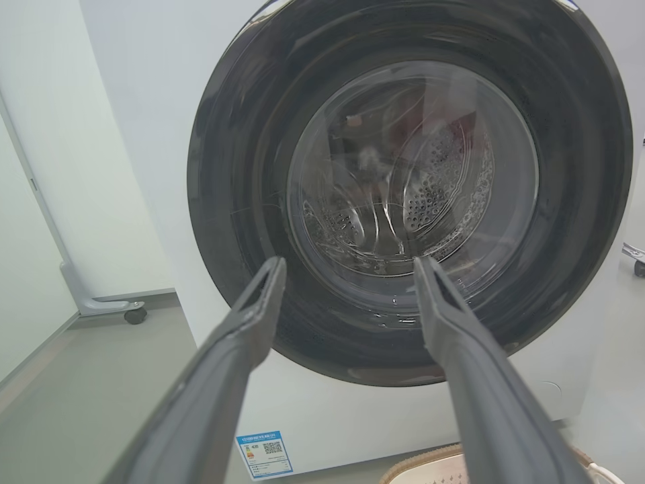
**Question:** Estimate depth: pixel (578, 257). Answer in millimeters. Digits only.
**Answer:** 384

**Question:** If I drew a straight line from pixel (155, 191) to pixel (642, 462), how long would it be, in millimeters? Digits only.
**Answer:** 858

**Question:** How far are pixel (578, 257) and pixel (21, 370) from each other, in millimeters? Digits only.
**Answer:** 1299

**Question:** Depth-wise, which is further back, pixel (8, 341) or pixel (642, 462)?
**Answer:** pixel (8, 341)

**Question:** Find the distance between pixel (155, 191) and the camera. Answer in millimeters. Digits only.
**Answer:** 367

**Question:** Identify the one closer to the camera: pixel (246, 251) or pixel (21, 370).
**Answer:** pixel (246, 251)

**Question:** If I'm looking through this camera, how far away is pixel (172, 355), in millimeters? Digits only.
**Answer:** 971

